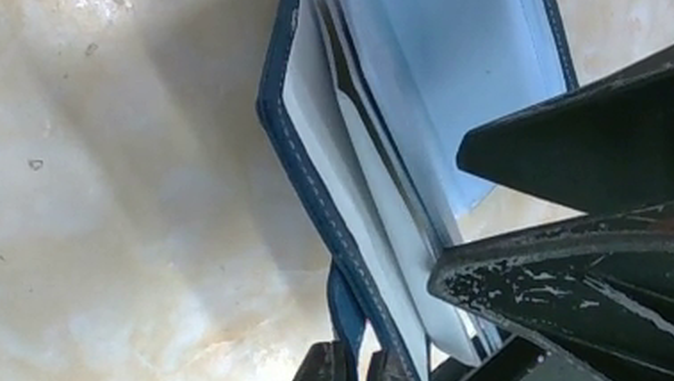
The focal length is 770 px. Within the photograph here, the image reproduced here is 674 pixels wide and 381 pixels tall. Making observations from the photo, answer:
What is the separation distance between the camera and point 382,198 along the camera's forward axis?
185mm

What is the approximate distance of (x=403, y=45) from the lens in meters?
0.22

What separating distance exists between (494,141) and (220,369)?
10.0cm

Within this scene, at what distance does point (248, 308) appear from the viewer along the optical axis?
0.22 meters

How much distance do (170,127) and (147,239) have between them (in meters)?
0.03

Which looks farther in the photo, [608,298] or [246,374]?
[246,374]

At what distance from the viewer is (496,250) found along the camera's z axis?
6.69 inches

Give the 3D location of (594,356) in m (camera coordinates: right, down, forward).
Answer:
(0.060, 0.039, 0.174)

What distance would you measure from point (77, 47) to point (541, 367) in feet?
0.74

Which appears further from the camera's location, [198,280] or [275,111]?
[198,280]

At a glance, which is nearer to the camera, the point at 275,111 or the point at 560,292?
the point at 275,111

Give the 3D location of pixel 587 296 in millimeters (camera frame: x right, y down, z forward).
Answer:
(55, 23, 167)

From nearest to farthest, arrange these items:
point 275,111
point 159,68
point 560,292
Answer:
point 275,111 < point 560,292 < point 159,68

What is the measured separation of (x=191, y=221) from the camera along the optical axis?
0.667ft

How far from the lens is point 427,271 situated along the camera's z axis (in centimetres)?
20.2

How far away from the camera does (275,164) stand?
8.47 inches

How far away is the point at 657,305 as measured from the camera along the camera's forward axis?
6.35 inches

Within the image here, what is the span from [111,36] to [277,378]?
4.34 inches

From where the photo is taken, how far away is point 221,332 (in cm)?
21.6

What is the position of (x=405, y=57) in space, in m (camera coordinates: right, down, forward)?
(0.020, -0.037, 0.224)

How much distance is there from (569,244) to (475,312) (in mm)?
30

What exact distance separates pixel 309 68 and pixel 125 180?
0.05 metres

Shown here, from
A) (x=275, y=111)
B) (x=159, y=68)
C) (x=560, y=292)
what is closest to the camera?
(x=275, y=111)
